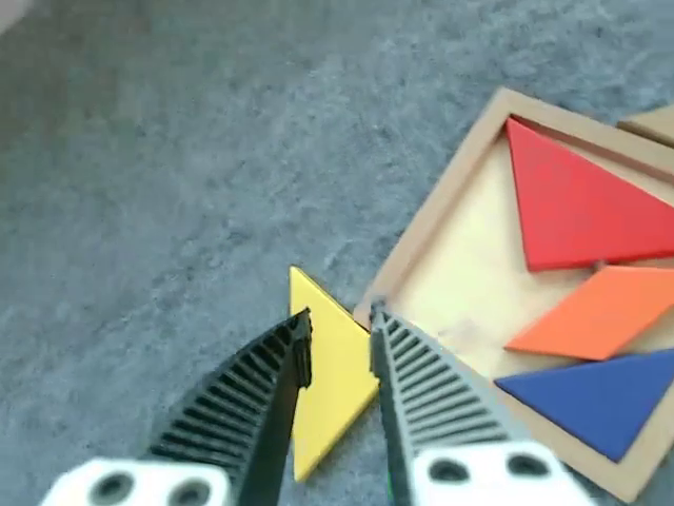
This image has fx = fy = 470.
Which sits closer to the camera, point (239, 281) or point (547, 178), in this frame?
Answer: I'd say point (547, 178).
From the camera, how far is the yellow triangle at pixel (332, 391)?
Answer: Estimated at 20.3 centimeters.
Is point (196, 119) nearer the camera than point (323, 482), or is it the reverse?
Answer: Looks like point (323, 482).
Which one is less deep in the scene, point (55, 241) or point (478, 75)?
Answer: Point (478, 75) is closer.
